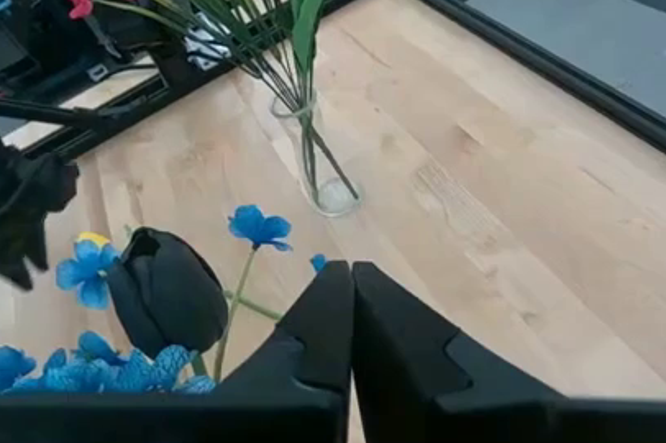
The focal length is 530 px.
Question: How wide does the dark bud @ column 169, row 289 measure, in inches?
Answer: 1.3 in

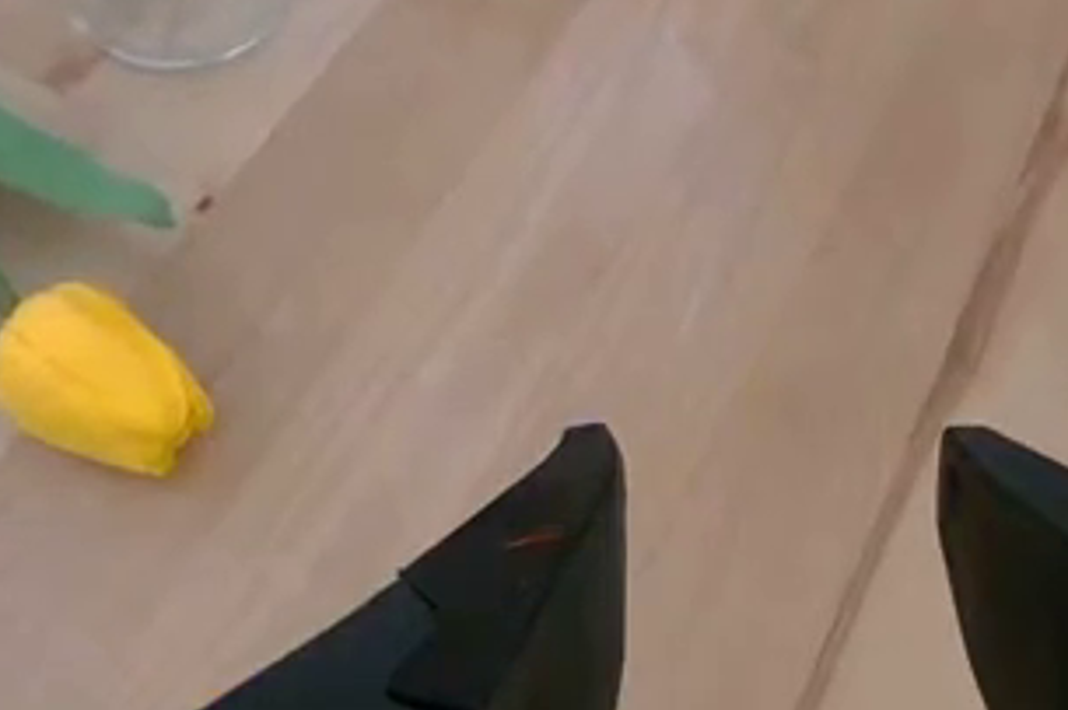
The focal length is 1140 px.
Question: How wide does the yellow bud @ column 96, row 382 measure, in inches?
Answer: 1.7 in

